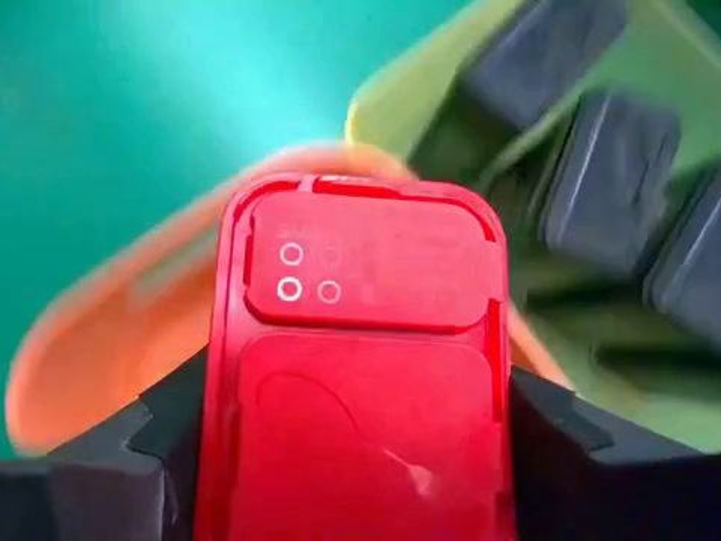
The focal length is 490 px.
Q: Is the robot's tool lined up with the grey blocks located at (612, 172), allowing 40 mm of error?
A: No
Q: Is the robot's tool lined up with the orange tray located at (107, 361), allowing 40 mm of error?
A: No
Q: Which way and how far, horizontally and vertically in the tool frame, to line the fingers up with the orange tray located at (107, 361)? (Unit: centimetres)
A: Left by 8.7 cm / down by 4.9 cm
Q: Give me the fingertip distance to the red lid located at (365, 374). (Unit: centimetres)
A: 3.7 cm
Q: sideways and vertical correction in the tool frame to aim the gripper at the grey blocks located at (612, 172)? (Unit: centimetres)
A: Right by 8.7 cm / up by 3.2 cm
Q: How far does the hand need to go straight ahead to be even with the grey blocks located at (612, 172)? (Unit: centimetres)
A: 5.4 cm
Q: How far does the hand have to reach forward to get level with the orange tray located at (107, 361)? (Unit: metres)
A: 0.079 m
